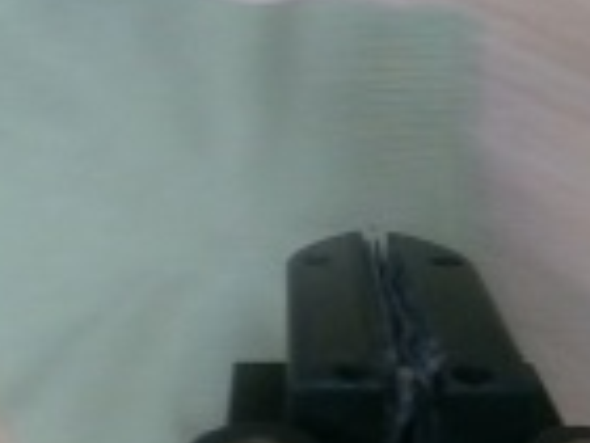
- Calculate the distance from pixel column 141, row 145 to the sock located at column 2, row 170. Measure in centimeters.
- Around 2.5 cm.
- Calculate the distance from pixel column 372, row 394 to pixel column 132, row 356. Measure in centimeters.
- Around 6.9 cm.
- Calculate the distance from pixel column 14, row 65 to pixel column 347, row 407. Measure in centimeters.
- Around 11.1 cm.
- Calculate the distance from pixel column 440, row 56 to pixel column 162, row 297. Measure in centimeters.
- Around 6.5 cm.
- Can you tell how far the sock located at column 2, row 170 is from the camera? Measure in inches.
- I'd estimate 6.3 in.
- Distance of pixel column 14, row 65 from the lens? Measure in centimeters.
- That's 16.5 cm.
